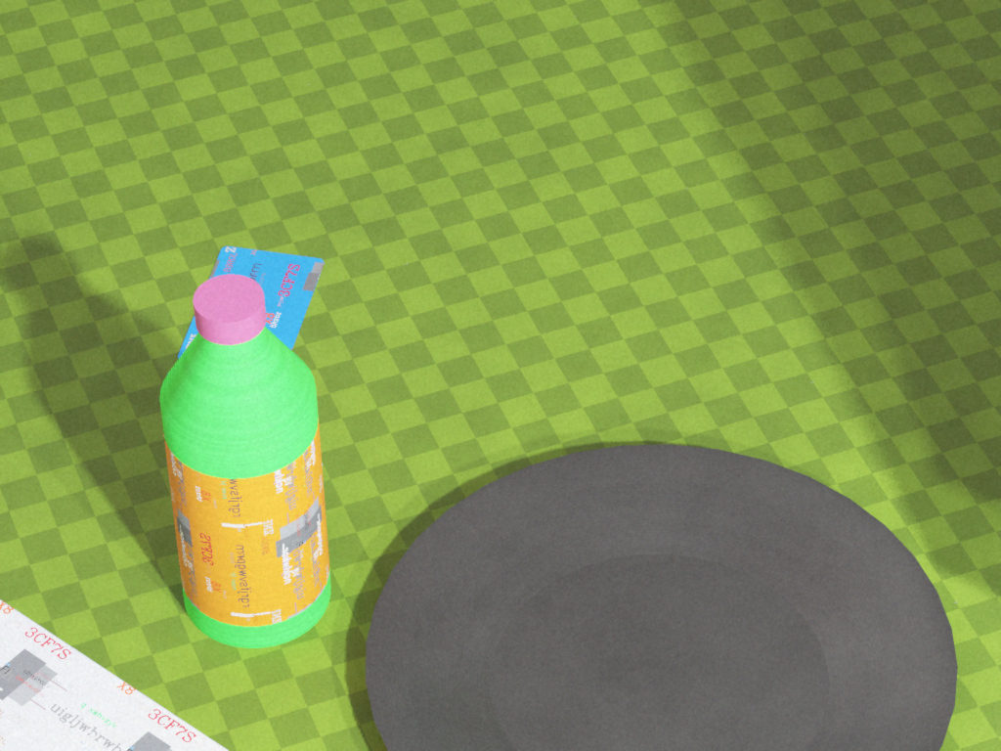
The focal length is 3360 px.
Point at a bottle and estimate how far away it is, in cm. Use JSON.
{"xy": [245, 474], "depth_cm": 144.4}
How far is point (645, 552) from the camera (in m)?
1.555
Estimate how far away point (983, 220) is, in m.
1.723
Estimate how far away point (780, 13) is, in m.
1.848
